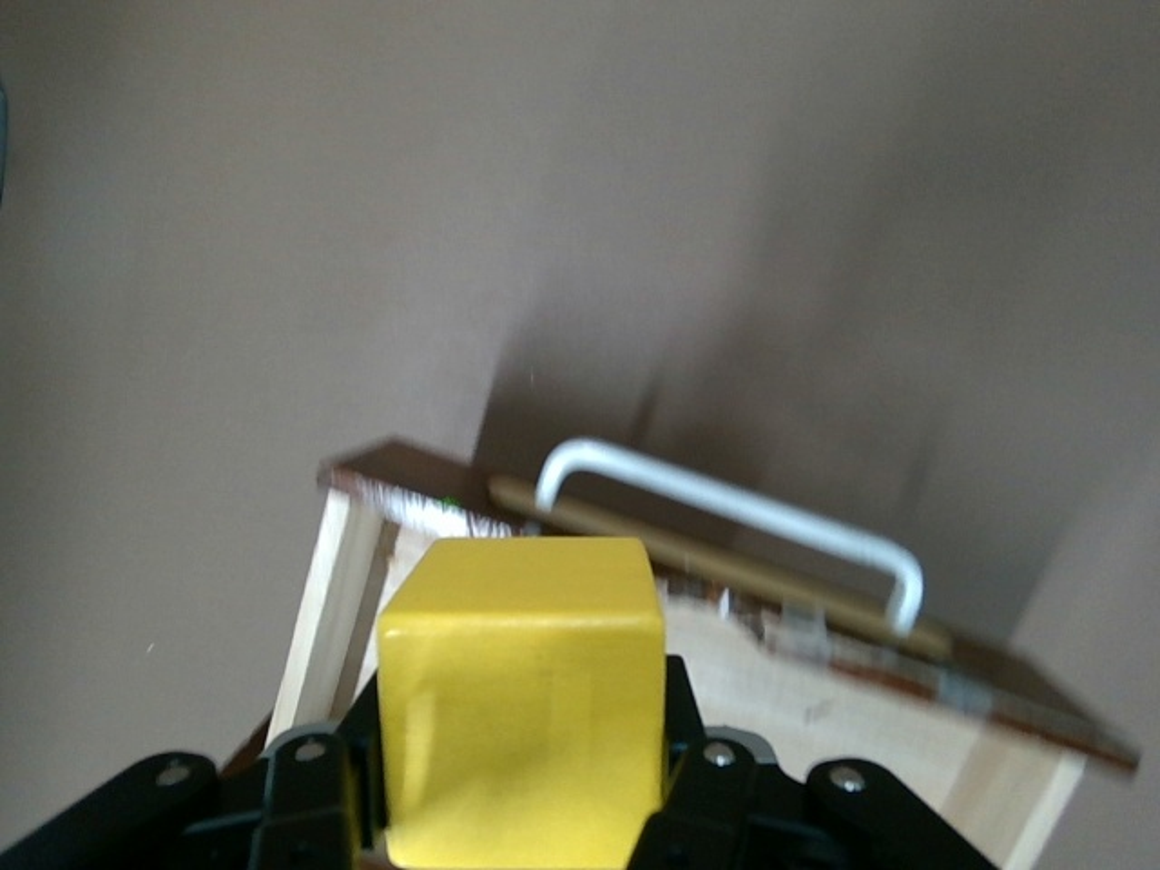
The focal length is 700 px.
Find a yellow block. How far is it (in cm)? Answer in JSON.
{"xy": [522, 698], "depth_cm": 13.0}
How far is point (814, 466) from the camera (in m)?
0.427
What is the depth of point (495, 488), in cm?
30.0
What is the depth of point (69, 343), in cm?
47.0
